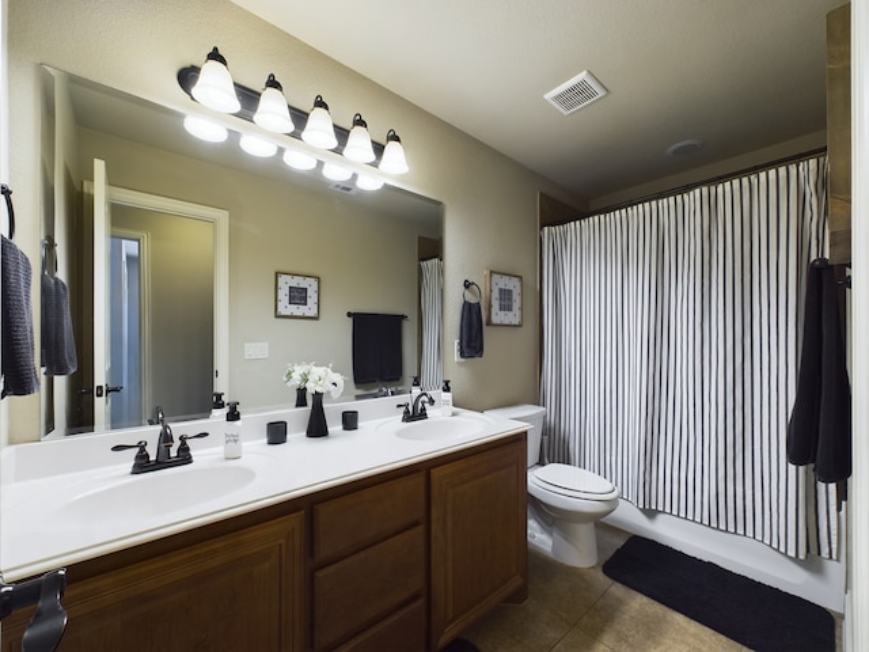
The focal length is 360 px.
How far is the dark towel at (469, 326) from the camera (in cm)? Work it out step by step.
Opposite edges: (471, 301), (471, 359)
Actual size ≈ 34.3 cm
Apparent size = 359 - 301 = 58 px
Depth = focal length * actual size / apparent size = 360 * 34.3 / 58 = 212.9 cm
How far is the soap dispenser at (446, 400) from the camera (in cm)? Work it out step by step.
Opposite edges: (445, 379), (447, 416)
Actual size ≈ 19.1 cm
Apparent size = sqrt((447 - 445)^2 + (416 - 379)^2) = 37 px
Depth = focal length * actual size / apparent size = 360 * 19.1 / 37 = 185.8 cm
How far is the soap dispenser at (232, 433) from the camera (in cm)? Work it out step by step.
Opposite edges: (233, 401), (232, 459)
Actual size ≈ 19.7 cm
Apparent size = sqrt((233 - 232)^2 + (459 - 401)^2) = 58 px
Depth = focal length * actual size / apparent size = 360 * 19.7 / 58 = 122.3 cm
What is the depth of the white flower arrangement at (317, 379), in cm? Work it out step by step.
Opposite edges: (285, 373), (344, 386)
Actual size ≈ 25.2 cm
Apparent size = sqrt((344 - 285)^2 + (386 - 373)^2) = 60 px
Depth = focal length * actual size / apparent size = 360 * 25.2 / 60 = 151.2 cm
